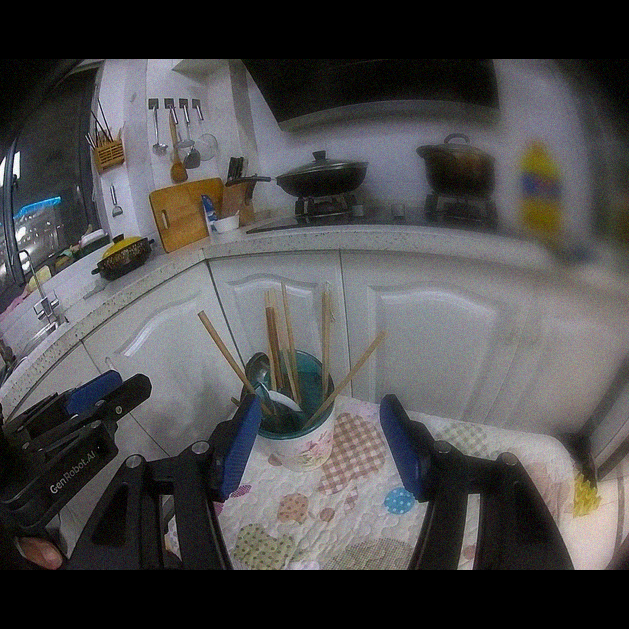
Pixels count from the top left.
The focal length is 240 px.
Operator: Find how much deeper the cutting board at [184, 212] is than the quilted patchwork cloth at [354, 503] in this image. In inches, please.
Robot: Looks like 21.6 in.
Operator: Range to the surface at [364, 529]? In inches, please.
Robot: About 9.2 in.
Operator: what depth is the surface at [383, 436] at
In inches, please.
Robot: Estimated at 13.9 in.
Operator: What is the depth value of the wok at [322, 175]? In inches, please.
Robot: Somewhere near 23.8 in.
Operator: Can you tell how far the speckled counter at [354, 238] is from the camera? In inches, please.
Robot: I'd estimate 18.0 in.
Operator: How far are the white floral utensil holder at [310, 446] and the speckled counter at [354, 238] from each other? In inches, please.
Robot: About 15.4 in.
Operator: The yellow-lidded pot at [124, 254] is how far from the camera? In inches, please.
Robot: I'd say 25.7 in.
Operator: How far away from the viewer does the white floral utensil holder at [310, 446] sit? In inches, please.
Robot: About 10.8 in from the camera.
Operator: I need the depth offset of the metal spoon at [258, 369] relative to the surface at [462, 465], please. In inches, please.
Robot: Around 9.9 in, I think.
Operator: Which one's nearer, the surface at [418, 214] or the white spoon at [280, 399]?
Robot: That's the white spoon at [280, 399].
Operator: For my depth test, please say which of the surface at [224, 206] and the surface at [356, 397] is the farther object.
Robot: Looks like the surface at [224, 206].
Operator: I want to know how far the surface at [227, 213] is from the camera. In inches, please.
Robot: 36.8 in from the camera.
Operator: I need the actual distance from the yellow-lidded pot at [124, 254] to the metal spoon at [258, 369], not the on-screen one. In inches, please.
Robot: ~31.8 in
